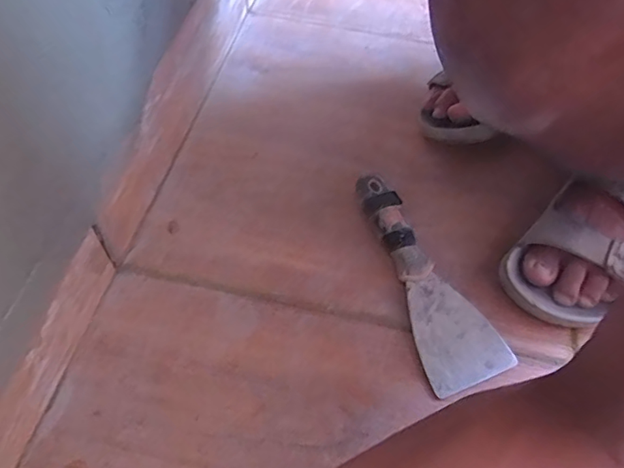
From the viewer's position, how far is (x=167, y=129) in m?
0.478

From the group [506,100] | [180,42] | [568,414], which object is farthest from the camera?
[180,42]

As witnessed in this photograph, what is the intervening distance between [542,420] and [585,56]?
0.525 feet

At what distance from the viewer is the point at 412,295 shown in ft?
1.398

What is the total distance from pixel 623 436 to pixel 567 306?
0.212m

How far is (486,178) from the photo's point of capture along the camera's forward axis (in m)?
0.513

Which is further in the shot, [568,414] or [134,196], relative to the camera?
[134,196]

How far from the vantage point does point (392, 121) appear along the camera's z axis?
55.5 centimetres

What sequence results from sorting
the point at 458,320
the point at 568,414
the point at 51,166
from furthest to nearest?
1. the point at 458,320
2. the point at 51,166
3. the point at 568,414

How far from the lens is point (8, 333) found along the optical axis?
309 millimetres

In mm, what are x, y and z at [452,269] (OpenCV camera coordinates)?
(124, 31, 448)

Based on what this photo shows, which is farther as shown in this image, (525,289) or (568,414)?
(525,289)

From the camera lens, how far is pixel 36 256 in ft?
1.058

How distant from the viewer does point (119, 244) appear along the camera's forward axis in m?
0.430

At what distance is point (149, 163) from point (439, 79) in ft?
1.034

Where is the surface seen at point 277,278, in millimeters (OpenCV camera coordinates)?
(-30, 38, 437)

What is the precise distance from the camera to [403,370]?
39.5 centimetres

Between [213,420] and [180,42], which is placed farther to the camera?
[180,42]

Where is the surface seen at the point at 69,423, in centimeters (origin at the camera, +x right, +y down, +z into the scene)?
(-17.1, 13.4, 35.9)

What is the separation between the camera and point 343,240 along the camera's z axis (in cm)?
46.0

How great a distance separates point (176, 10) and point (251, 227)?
202 millimetres

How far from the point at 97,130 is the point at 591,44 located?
1.024 ft

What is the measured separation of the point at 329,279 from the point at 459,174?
18.6 centimetres
